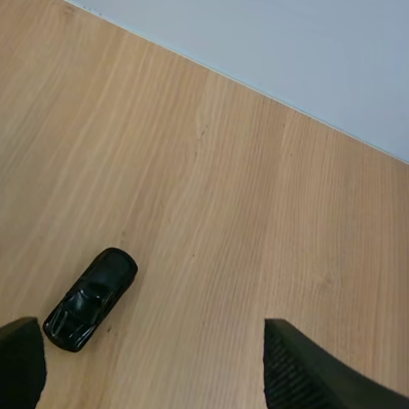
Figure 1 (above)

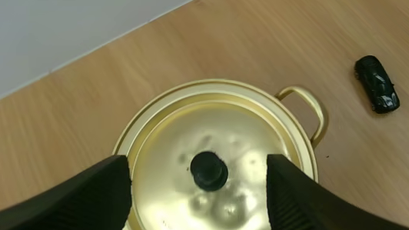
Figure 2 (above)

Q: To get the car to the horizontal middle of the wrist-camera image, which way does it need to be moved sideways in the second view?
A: left
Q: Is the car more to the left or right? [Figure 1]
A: left
